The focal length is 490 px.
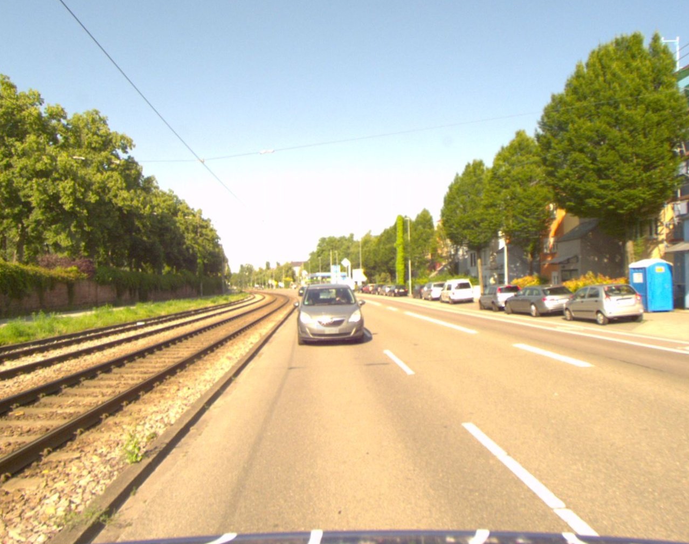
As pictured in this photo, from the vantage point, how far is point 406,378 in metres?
8.52

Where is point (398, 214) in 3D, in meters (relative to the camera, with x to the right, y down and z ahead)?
(7.93, -8.56, 75.16)

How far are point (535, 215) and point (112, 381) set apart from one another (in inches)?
1252

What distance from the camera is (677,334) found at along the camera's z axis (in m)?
15.9

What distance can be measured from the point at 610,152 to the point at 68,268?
3200 centimetres

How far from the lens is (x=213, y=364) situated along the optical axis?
1074cm

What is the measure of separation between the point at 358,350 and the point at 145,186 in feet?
167

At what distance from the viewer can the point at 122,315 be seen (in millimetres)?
22989

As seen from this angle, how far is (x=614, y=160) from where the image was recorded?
23.1 metres

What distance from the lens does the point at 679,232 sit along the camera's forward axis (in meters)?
25.9

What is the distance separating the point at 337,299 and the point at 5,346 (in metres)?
9.04

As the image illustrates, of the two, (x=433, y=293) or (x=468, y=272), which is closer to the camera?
(x=433, y=293)

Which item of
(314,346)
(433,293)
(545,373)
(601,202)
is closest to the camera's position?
(545,373)

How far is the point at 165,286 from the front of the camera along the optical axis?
5055 cm

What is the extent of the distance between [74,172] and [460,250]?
4171cm

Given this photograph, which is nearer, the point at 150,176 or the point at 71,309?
the point at 71,309

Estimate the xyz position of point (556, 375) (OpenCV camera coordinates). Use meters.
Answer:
(3.55, 1.76, 8.46)

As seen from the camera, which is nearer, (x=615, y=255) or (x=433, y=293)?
(x=615, y=255)

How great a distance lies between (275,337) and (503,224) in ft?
80.9

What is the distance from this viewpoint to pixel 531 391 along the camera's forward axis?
7182mm

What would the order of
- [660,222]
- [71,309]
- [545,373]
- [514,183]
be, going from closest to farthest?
[545,373], [660,222], [71,309], [514,183]

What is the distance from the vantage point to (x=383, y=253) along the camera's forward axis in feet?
254

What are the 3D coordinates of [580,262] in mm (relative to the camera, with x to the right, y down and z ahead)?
(14034, -535, 30321)
